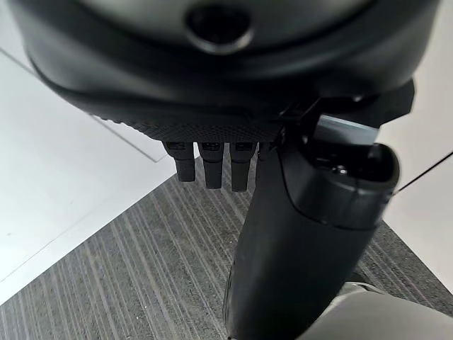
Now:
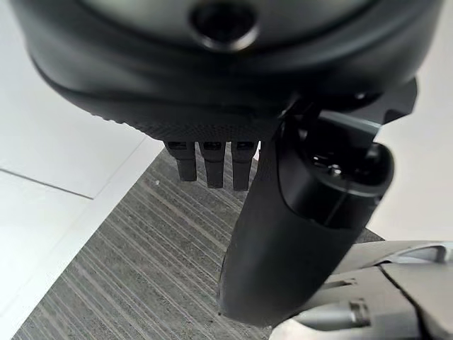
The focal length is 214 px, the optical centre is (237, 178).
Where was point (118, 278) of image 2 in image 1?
[156, 243]
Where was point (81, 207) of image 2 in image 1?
[144, 168]
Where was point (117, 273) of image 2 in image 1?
[156, 239]
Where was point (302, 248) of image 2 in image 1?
on the gripper
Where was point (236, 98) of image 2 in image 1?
on the gripper
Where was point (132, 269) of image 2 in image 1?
[169, 240]
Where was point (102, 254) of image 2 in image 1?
[148, 216]
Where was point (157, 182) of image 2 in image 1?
hidden
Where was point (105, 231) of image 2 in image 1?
[157, 196]
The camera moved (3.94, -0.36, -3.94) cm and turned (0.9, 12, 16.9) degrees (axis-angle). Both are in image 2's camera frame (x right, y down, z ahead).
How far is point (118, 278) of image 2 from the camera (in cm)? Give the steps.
Same point in image 1: (156, 243)
Lens distortion: small
Without the rotation = (156, 243) rotated by (-0.9, -12, -16.9) degrees = (126, 283)
Disparity in x = 126 - 118 = 8 px, too small to triangulate
Depth by eye ≈ 55.4 cm
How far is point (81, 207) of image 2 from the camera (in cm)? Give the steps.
Same point in image 1: (144, 168)
Lens distortion: small
Without the rotation = (144, 168) rotated by (-0.9, -12, -16.9) degrees = (87, 208)
Disparity in x = 87 - 81 = 6 px, too small to triangulate
Depth by eye ≈ 54.5 cm
